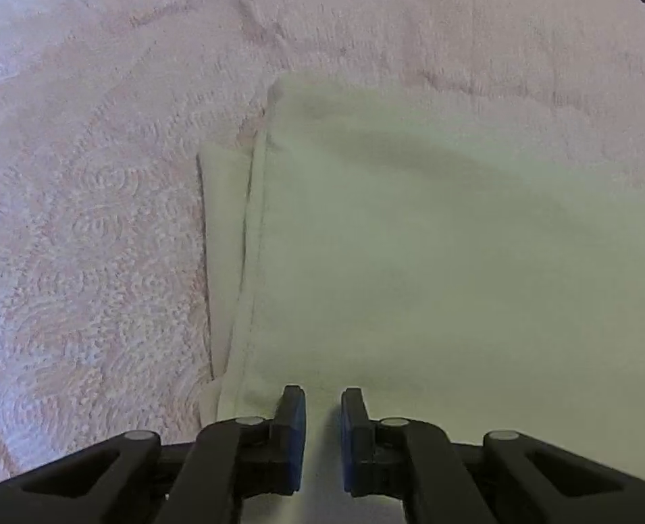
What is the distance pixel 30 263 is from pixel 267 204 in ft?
0.359

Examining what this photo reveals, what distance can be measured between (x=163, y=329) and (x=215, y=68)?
0.151 metres

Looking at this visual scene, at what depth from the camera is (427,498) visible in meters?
0.070

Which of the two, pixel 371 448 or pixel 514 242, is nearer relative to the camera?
pixel 371 448

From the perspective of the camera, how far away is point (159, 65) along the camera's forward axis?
0.841 ft

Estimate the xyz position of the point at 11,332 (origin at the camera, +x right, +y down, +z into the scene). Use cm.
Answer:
(-13.0, 2.8, 17.9)

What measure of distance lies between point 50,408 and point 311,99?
17.7 centimetres

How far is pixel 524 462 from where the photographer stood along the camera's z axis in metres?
0.079

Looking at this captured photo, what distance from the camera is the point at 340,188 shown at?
21.1 centimetres

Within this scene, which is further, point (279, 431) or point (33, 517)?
point (279, 431)

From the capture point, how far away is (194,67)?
25.9 centimetres

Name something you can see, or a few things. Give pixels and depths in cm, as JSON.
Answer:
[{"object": "pink bedspread", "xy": [32, 183], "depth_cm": 21.3}, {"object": "pale cream folded garment", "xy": [506, 250], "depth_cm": 21.1}]

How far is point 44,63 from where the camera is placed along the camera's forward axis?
248 millimetres

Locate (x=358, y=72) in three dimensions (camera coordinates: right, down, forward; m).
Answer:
(0.021, -0.109, 0.272)

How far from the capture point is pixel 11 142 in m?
0.222

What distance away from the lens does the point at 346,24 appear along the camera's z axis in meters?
0.290

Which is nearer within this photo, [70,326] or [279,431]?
[279,431]

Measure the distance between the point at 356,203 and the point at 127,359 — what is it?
0.113 metres
